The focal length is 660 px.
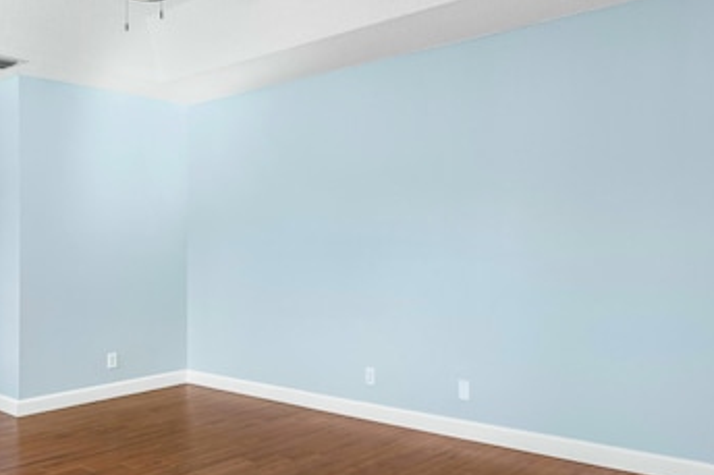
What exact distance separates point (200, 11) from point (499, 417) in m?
3.43

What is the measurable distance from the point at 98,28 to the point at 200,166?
175cm

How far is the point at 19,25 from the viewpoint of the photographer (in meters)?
4.37

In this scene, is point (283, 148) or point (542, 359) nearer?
point (542, 359)

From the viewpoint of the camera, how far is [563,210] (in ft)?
13.2

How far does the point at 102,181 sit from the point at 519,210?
140 inches

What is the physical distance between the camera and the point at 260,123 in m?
5.69

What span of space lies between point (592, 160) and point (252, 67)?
255cm

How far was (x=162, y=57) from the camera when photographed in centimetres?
516

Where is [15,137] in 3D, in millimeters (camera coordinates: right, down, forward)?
(-2648, -763, 5161)

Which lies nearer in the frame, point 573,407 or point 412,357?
point 573,407

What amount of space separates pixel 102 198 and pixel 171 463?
105 inches

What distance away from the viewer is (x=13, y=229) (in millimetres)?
5148

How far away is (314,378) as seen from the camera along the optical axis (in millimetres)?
5258

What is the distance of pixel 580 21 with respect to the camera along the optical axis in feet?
13.1

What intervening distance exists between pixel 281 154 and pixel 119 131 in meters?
1.48

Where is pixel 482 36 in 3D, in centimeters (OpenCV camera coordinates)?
(83, -131, 439)

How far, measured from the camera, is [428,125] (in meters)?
4.66

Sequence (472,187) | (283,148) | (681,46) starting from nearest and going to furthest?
1. (681,46)
2. (472,187)
3. (283,148)

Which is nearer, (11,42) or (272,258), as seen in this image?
(11,42)

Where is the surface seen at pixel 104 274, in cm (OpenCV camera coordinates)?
(-217, 33, 564)

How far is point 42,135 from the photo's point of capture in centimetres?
526

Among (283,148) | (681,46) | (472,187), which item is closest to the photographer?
(681,46)
